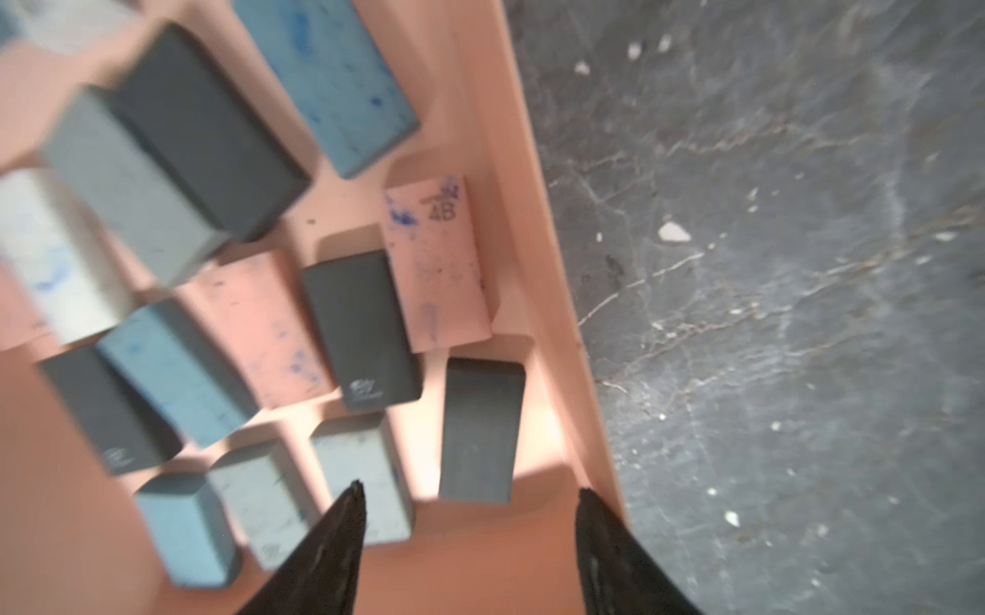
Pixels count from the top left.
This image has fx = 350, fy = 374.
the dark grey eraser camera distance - 12 centimeters
